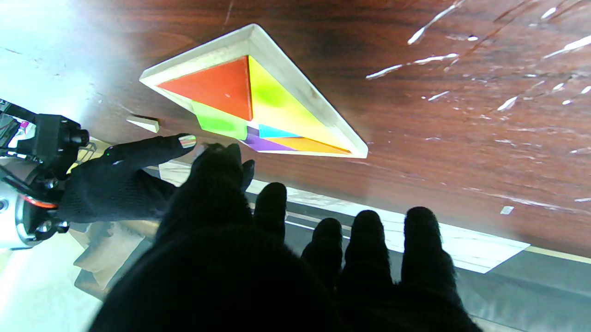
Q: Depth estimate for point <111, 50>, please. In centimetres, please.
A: 20.7cm.
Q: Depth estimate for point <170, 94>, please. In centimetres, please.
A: 23.5cm.
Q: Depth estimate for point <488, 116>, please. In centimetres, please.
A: 15.5cm.
